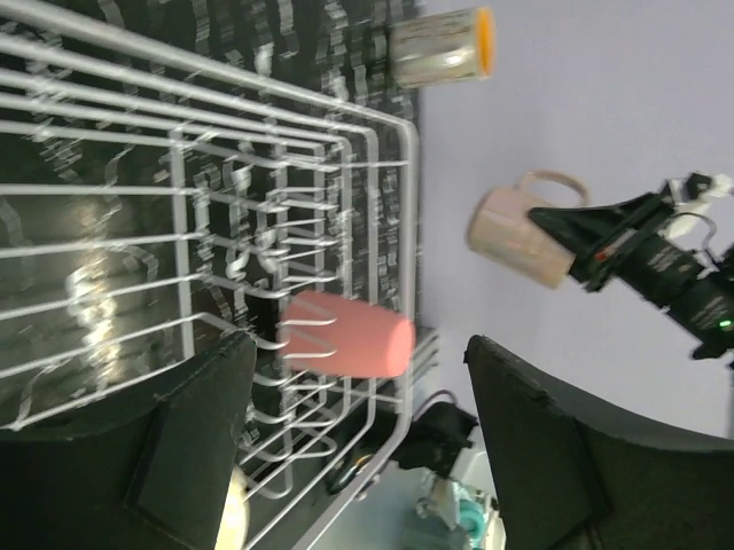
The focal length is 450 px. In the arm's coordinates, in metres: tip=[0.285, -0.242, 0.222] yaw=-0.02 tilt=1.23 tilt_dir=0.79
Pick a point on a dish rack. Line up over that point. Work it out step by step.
Dish rack: at (192, 171)
Where the gripper would land: (24, 290)
Error right in the picture ≈ 0.116 m
Error up in the picture ≈ 0.076 m
Picture right, in the arm's axes = (cos(yaw), sin(yaw)) = (cos(-0.02), sin(-0.02)) = (1.000, -0.020)
Picture up, in the arm's axes = (-sin(yaw), cos(yaw)) = (0.020, 1.000)
Move = error right · picture right + error up · picture up = 0.116 · (1.000, -0.020) + 0.076 · (0.020, 1.000) = (0.118, 0.074) m
Target = tip + move = (0.285, -0.242) + (0.118, 0.074) = (0.403, -0.168) m
Distance to move = √(0.118² + 0.074²) = 0.139 m
Lined up already (within 0.02 m)? 0.139 ≥ 0.02, so no
